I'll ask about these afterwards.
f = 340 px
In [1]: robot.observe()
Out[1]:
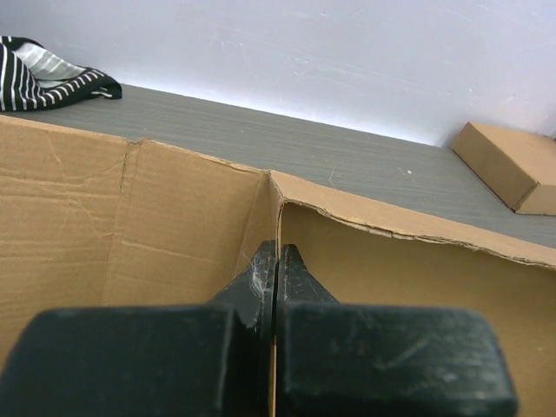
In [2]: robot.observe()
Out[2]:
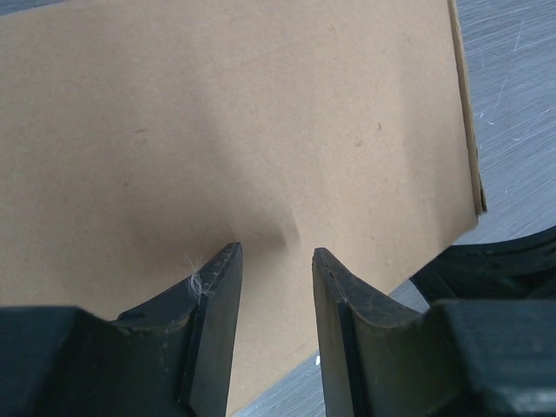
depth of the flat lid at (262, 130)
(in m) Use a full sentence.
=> In camera coordinates, the flat lid at (262, 130) has a depth of 0.156 m.
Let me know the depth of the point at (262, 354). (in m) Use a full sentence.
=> The camera is separated from the point at (262, 354) by 0.171 m.
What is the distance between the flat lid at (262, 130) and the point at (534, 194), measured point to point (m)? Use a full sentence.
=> Measured in 3D, the distance from the flat lid at (262, 130) to the point at (534, 194) is 0.370 m.
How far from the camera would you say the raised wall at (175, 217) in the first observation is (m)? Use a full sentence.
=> The estimated depth of the raised wall at (175, 217) in the first observation from the camera is 0.176 m.
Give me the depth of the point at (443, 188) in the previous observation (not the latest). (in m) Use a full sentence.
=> From the lens, the point at (443, 188) in the previous observation (not the latest) is about 0.562 m away.
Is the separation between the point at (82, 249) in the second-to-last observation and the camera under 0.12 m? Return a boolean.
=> false
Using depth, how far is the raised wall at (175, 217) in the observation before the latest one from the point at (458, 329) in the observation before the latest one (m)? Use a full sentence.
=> The distance of the raised wall at (175, 217) in the observation before the latest one from the point at (458, 329) in the observation before the latest one is about 0.160 m.
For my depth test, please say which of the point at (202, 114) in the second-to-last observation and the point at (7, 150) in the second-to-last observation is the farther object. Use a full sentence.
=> Between the point at (202, 114) in the second-to-last observation and the point at (7, 150) in the second-to-last observation, the greater distance from the camera belongs to the point at (202, 114) in the second-to-last observation.
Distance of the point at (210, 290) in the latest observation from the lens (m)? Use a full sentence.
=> From where the picture was taken, the point at (210, 290) in the latest observation is about 0.093 m away.
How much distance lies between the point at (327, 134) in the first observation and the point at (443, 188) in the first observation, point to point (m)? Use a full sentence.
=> The straight-line distance between the point at (327, 134) in the first observation and the point at (443, 188) in the first observation is 0.212 m.
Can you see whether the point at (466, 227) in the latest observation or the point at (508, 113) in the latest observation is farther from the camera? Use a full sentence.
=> Between the point at (466, 227) in the latest observation and the point at (508, 113) in the latest observation, the object deeper in the scene is the point at (508, 113) in the latest observation.
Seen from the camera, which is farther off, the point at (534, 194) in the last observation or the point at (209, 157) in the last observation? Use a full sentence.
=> In terms of distance to the camera, between the point at (534, 194) in the last observation and the point at (209, 157) in the last observation the larger belongs to the point at (534, 194) in the last observation.
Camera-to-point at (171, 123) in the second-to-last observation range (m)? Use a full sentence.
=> The camera sees the point at (171, 123) in the second-to-last observation at a depth of 0.451 m.
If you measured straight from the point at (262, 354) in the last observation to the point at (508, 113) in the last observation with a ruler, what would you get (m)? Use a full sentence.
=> distance from the point at (262, 354) in the last observation to the point at (508, 113) in the last observation is roughly 0.321 m
